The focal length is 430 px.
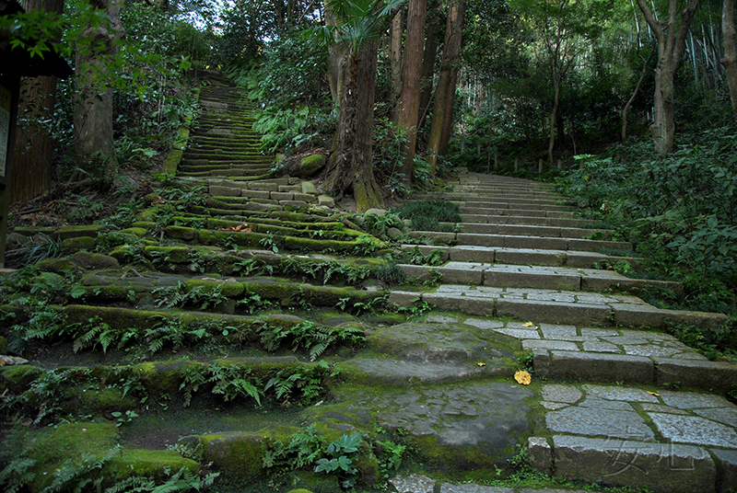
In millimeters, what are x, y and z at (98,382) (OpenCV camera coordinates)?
(-1705, 857, 2695)

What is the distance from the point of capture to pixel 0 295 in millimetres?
3357

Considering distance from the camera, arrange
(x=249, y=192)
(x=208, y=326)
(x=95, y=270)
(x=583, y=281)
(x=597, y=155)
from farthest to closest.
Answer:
(x=597, y=155)
(x=249, y=192)
(x=583, y=281)
(x=95, y=270)
(x=208, y=326)

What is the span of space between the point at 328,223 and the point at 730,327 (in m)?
4.50

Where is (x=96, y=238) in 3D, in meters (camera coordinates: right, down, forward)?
(-2.96, -0.09, 4.65)

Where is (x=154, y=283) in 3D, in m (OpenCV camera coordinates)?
(-1.96, 0.34, 3.92)

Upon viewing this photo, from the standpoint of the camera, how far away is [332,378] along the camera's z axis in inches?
121

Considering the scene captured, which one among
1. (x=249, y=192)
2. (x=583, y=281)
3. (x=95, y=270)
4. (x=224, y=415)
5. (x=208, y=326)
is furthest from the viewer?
(x=249, y=192)

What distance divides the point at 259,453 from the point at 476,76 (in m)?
18.7

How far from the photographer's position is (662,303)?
4250 mm

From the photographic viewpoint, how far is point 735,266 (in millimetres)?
4086

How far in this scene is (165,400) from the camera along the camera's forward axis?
2.75m

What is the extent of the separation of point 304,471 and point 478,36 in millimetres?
16433

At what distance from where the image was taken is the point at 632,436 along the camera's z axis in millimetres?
2430

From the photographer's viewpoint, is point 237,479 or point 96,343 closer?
point 237,479

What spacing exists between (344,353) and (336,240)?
7.84 ft

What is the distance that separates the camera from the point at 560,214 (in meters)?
7.98

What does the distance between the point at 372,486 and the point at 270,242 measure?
11.5 feet

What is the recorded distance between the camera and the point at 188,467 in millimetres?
2109

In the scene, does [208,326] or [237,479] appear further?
[208,326]

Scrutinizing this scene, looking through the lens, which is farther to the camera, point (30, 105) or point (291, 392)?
point (30, 105)

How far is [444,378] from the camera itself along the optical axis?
3117 mm

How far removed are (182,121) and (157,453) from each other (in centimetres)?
1020
